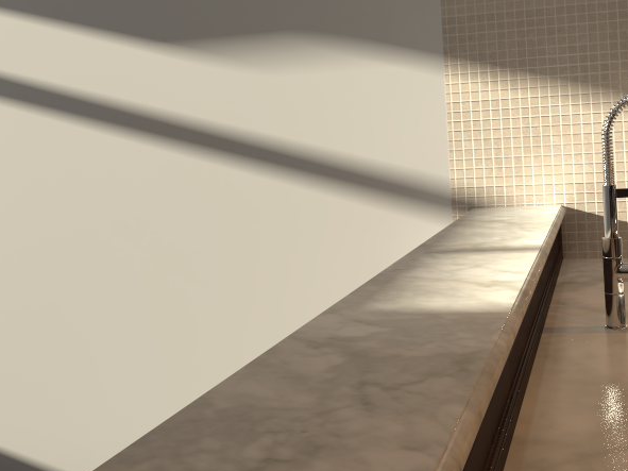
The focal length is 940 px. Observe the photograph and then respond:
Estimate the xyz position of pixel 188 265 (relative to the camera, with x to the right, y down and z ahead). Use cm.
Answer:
(-49, 11, 365)

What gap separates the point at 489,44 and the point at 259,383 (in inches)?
92.6

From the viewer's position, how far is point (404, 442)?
0.88 meters

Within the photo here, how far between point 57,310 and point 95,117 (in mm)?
807

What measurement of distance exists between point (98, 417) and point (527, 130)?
2.04 metres

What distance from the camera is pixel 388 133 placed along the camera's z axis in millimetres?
3354

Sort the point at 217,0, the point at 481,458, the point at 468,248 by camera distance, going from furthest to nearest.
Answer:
the point at 217,0, the point at 468,248, the point at 481,458

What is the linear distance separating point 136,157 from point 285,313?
0.84 metres

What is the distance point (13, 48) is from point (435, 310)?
282 centimetres

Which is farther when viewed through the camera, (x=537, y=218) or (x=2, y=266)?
(x=2, y=266)

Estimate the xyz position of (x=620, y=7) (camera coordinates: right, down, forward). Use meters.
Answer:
(1.01, -0.75, 3.07)

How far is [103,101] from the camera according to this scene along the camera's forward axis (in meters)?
3.67

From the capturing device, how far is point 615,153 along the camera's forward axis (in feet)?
10.3

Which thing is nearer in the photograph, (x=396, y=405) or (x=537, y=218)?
(x=396, y=405)

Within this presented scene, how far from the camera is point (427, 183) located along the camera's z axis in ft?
10.9

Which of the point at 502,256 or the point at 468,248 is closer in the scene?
the point at 502,256

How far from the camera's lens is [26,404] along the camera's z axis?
394cm

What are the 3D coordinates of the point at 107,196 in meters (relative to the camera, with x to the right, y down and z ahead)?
(-0.82, -0.16, 3.72)

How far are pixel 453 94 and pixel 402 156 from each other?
0.29 metres

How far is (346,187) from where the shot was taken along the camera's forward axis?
342 cm

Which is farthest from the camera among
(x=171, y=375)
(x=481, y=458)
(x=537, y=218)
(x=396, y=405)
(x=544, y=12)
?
(x=171, y=375)

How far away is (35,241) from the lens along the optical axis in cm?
384

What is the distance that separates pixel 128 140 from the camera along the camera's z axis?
366 centimetres
